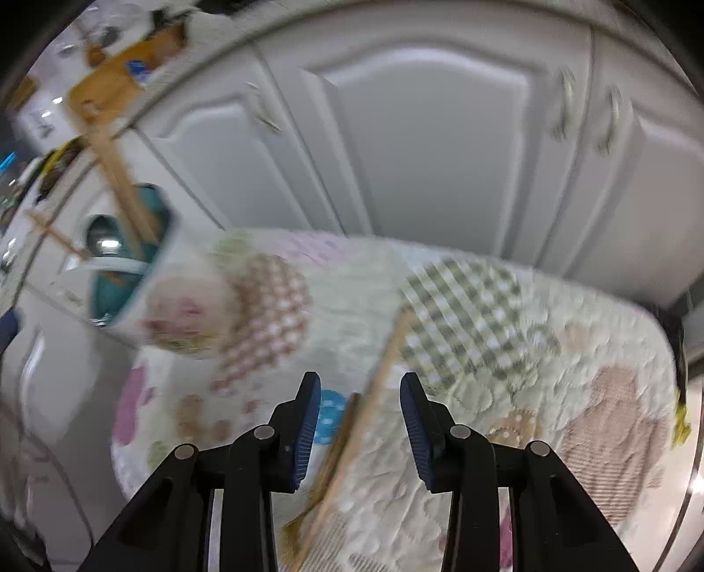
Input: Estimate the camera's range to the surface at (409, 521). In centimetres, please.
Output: 14.0 centimetres
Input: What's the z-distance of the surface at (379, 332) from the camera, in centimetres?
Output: 20.5 centimetres
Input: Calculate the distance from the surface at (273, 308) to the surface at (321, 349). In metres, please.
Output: 0.067 metres
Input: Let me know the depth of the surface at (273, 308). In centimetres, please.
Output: 24.3 centimetres
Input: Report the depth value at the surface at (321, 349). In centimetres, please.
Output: 21.3 centimetres
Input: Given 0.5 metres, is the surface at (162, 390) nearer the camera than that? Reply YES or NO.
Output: YES
